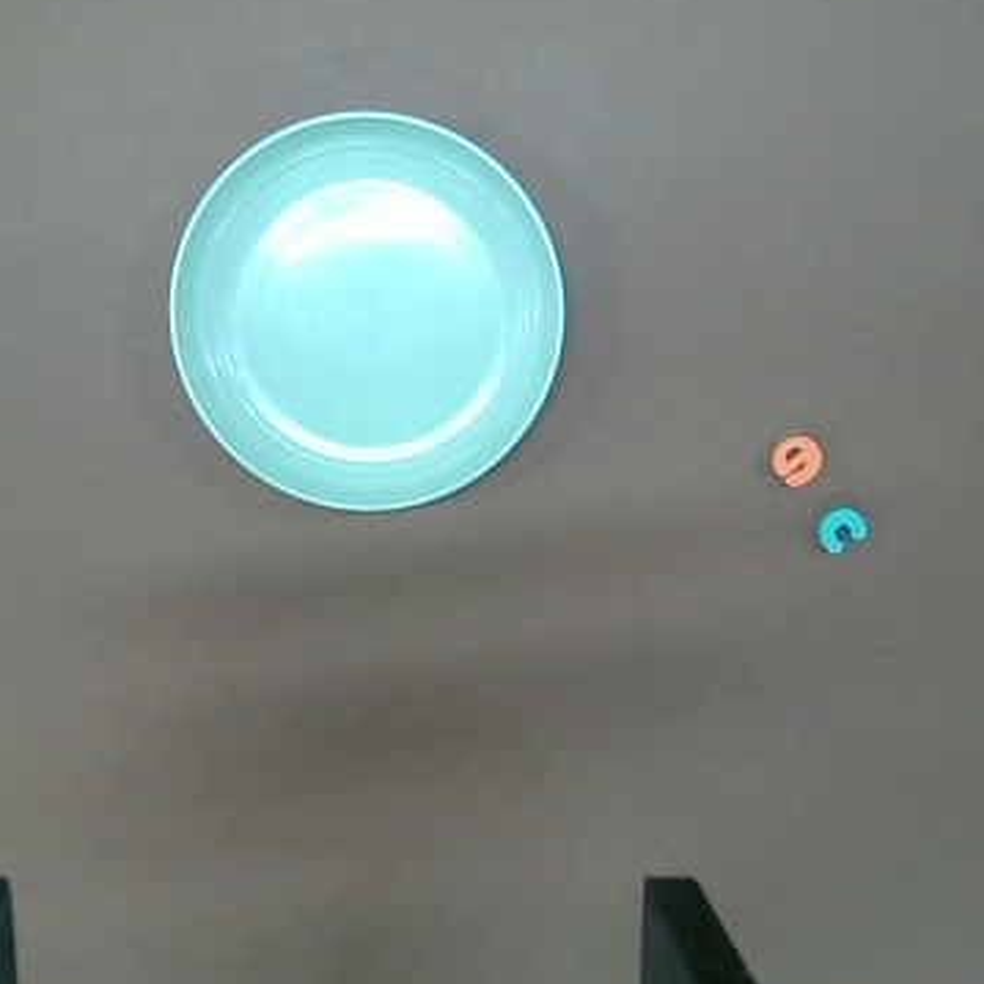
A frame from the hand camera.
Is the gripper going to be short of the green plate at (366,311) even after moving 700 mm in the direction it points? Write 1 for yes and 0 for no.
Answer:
0
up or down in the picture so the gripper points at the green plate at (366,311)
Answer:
up
